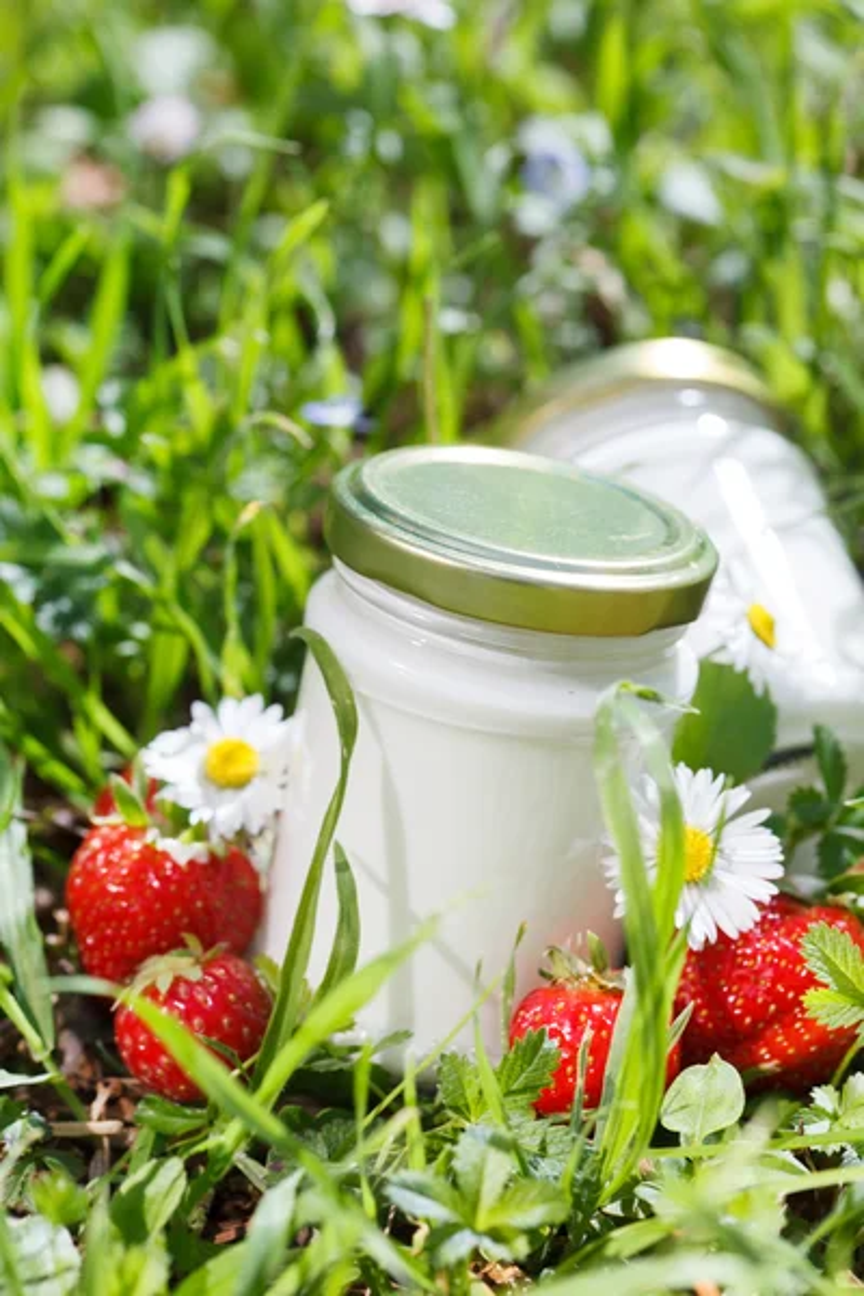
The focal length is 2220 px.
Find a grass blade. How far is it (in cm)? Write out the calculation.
Location: (316, 862)
Endpoints: (260, 1078), (329, 646)
Apparent span = √((329 − 260)² + (1078 − 646)²) = 437 px
Actual span ≈ 6.9 cm
Distance from the camera = focal length × actual span / apparent span = 2220 × 6.9 / 437 = 35.1 cm
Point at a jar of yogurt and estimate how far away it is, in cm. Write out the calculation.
Location: (476, 711)
Endpoints: (415, 1048), (536, 461)
Apparent span = √((536 − 415)² + (1048 − 461)²) = 599 px
Actual span ≈ 9.9 cm
Distance from the camera = focal length × actual span / apparent span = 2220 × 9.9 / 599 = 36.7 cm
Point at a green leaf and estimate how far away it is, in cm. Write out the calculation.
Location: (642, 936)
Endpoints: (608, 1199), (638, 690)
Apparent span = √((638 − 608)² + (1199 − 690)²) = 510 px
Actual span ≈ 7.5 cm
Distance from the camera = focal length × actual span / apparent span = 2220 × 7.5 / 510 = 32.6 cm
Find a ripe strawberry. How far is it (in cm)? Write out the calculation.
Location: (154, 899)
Endpoints: (68, 899), (260, 901)
Apparent span = √((260 − 68)² + (901 − 899)²) = 192 px
Actual span ≈ 3.4 cm
Distance from the camera = focal length × actual span / apparent span = 2220 × 3.4 / 192 = 39.3 cm
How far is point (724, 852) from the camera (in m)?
0.370
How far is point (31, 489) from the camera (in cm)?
46.0
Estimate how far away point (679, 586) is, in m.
0.359
